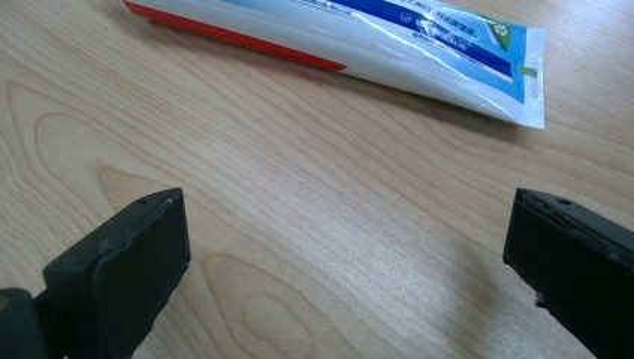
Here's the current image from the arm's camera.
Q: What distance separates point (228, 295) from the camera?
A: roughly 102 millimeters
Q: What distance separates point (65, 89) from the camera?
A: roughly 145 millimeters
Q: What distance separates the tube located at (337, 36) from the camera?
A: roughly 128 millimeters
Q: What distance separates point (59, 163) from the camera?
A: roughly 126 millimeters
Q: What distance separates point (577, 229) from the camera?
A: roughly 65 millimeters
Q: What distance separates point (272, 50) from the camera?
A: roughly 143 millimeters
